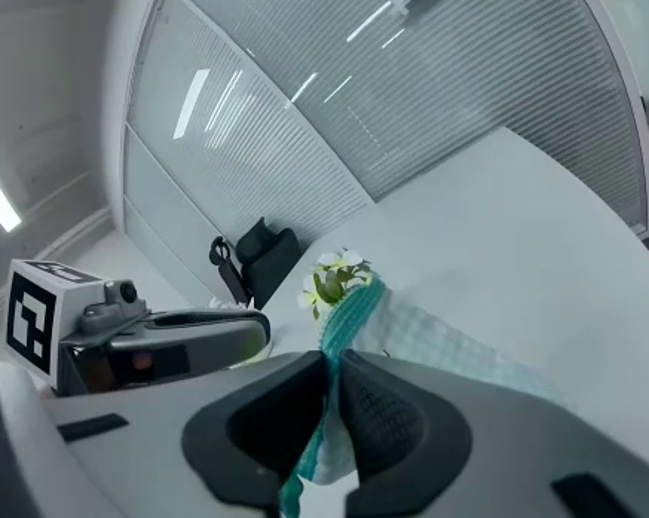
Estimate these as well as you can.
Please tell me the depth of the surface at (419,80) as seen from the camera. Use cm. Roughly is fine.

The depth is 58 cm.

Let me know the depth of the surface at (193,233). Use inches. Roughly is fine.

69 in from the camera.

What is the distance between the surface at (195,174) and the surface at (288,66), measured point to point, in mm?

Estimated: 943 mm.

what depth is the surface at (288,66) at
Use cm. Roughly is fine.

70 cm or so.

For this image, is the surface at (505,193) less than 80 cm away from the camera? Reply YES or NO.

YES

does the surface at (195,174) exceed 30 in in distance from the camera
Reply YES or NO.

YES

